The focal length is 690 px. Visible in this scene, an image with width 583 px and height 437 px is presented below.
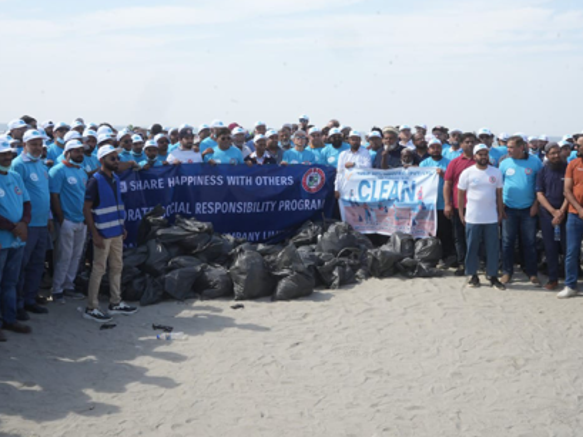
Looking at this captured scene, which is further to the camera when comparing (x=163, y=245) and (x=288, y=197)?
(x=288, y=197)

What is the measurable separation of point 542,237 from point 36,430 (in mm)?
7210

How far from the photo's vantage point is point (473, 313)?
27.4ft

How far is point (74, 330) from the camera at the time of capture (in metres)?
7.97

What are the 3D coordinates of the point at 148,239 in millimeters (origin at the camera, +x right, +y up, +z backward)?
(-2047, -301, -9980)

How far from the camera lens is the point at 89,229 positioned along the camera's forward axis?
328 inches

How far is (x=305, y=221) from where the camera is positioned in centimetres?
1171

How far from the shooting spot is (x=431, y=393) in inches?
243

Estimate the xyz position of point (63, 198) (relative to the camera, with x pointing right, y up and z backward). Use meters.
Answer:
(-2.83, 0.25, -8.63)

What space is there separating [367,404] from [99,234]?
402 centimetres

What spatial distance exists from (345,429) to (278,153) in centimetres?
750

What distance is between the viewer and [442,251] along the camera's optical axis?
431 inches

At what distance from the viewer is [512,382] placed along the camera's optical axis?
636 cm

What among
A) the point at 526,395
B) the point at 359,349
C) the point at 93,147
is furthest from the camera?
the point at 93,147

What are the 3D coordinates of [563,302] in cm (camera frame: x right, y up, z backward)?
(353, -109, -887)

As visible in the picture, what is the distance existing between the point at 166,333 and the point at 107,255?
53.3 inches

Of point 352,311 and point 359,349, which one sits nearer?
point 359,349

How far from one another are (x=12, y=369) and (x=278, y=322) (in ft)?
9.61

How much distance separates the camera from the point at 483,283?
9772mm

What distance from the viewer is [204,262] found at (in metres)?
9.74

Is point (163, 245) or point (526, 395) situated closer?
point (526, 395)

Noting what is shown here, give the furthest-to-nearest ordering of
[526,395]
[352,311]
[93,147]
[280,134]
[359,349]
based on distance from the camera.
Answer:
1. [280,134]
2. [93,147]
3. [352,311]
4. [359,349]
5. [526,395]

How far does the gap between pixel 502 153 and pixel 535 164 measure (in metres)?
2.34
